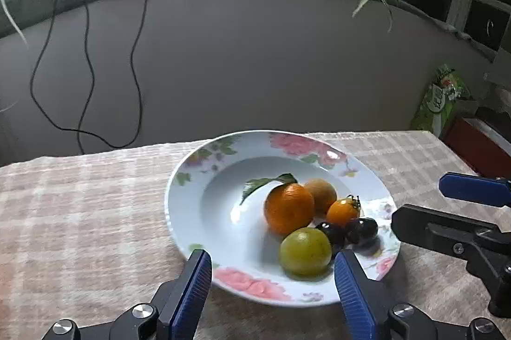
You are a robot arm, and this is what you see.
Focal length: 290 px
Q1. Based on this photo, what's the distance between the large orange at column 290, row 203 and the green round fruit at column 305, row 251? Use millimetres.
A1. about 37 millimetres

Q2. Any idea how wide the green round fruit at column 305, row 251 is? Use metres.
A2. about 0.033 metres

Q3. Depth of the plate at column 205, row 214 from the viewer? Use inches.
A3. about 8.0 inches

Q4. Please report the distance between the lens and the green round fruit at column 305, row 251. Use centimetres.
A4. about 17.1 centimetres

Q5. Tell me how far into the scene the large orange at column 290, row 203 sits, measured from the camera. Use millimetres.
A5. about 193 millimetres

